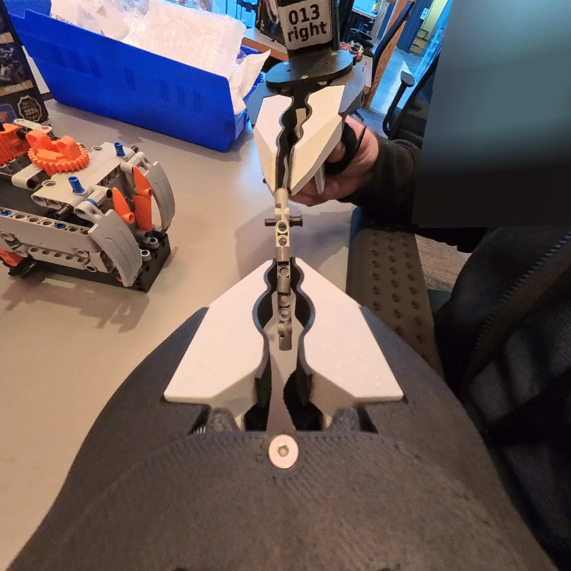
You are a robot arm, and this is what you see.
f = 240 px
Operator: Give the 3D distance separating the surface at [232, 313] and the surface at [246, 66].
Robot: approximately 45 centimeters
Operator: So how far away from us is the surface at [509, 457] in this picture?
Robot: approximately 17 centimeters
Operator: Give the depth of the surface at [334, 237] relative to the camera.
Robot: approximately 34 centimeters
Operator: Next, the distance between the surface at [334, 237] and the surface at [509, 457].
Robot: approximately 27 centimeters
